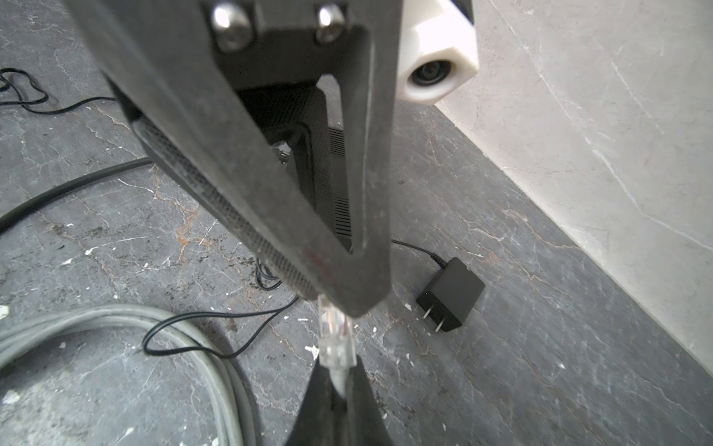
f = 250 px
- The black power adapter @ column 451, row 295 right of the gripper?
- Yes.
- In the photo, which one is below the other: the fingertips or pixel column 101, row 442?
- Pixel column 101, row 442.
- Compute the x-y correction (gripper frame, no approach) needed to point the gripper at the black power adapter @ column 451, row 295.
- Right by 9.3 cm and down by 5.7 cm.
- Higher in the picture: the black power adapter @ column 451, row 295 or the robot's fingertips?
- The black power adapter @ column 451, row 295.
